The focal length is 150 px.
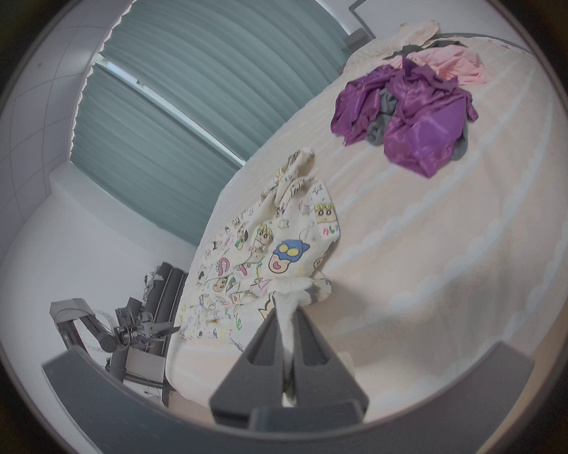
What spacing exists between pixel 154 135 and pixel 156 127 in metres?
0.094

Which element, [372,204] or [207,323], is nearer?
[372,204]

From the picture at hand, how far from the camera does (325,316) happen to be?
15.0 centimetres

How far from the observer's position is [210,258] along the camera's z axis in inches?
20.87

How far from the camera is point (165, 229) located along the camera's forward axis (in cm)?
201.8

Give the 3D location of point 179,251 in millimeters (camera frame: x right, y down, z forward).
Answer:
(-1583, 361, 2047)

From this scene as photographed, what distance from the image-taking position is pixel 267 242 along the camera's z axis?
0.974 feet

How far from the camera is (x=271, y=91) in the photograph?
1132 mm

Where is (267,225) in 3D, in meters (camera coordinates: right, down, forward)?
(-0.033, -0.005, 0.320)

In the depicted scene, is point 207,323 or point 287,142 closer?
point 207,323

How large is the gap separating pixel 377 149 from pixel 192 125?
1.684 meters

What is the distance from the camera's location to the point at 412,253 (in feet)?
0.392

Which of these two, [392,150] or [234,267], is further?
[234,267]

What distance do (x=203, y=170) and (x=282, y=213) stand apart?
168.9 centimetres

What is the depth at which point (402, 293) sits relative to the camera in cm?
10.8

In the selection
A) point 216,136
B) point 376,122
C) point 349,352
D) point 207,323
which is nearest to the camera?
point 349,352

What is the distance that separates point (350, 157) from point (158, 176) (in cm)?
213.4

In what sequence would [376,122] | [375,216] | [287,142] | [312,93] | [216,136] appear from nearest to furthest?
1. [375,216]
2. [376,122]
3. [287,142]
4. [312,93]
5. [216,136]

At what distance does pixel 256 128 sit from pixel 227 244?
1365mm

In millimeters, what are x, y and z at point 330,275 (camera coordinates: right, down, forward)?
(57, 57, 175)

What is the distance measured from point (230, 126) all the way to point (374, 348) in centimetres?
175.2

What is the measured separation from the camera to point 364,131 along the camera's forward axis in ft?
0.793

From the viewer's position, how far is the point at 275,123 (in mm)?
1348
